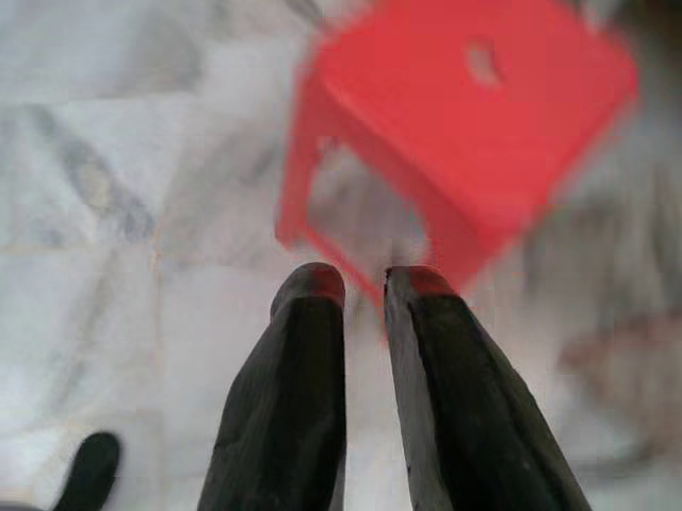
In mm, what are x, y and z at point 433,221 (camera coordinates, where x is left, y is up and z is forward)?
(-89, 29, 410)

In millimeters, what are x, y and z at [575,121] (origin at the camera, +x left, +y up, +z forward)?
(-228, 127, 414)

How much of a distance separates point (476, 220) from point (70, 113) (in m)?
0.855

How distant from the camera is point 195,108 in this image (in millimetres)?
878

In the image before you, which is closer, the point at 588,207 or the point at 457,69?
the point at 457,69

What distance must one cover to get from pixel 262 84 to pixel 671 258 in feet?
3.007

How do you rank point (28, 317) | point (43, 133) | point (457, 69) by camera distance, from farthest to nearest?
1. point (43, 133)
2. point (28, 317)
3. point (457, 69)

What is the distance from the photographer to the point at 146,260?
0.769 metres

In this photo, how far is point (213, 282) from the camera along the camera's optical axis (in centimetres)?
76.6

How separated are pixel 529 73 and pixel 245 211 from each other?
54.5cm

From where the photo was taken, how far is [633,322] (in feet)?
2.756

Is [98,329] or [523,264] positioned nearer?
[98,329]

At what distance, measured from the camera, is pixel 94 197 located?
0.804 metres

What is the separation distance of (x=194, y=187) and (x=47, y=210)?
266 millimetres

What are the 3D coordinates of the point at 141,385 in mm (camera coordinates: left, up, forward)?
(325, -218, 703)

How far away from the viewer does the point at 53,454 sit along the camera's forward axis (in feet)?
2.174

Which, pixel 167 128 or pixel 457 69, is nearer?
pixel 457 69

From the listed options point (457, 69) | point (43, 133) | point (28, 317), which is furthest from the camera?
point (43, 133)

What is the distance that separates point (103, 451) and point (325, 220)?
0.522 metres

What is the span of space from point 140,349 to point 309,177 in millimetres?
430

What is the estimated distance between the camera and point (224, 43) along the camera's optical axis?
0.928 metres

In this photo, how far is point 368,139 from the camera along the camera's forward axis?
0.398 m

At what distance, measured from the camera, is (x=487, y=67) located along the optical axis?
0.424 metres
